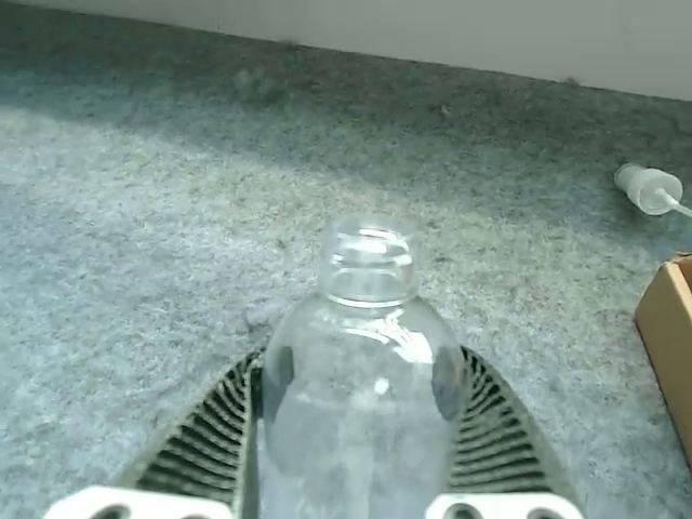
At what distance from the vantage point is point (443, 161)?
1.088ft

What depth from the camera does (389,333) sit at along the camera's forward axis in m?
0.099

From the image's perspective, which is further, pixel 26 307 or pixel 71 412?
pixel 26 307

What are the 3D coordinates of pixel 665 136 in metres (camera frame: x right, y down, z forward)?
(0.212, -0.085, 0.337)

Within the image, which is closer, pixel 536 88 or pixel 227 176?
pixel 227 176

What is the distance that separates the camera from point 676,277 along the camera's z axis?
8.34 inches

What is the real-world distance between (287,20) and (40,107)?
0.215 m

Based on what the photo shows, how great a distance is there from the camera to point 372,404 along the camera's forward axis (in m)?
0.094

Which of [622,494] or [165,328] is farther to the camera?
[165,328]

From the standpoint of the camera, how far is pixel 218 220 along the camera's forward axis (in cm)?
30.2

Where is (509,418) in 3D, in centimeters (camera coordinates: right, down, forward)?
(2.9, 3.0, 9.2)

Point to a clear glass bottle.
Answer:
(367, 415)

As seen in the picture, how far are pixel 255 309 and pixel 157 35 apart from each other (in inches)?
13.45

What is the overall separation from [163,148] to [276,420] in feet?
0.987

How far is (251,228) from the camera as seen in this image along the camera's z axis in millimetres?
296

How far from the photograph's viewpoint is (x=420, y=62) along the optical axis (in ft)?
1.355

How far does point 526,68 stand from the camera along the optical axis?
390mm

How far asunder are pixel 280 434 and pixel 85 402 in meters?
0.171
